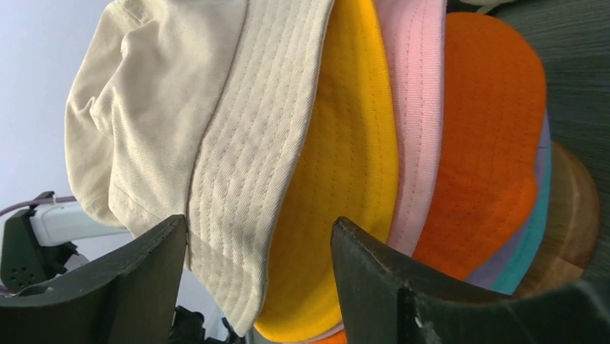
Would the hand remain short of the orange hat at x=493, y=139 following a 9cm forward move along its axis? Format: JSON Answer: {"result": false}
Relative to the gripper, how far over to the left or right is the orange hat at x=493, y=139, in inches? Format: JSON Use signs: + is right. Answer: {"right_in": 4.3}
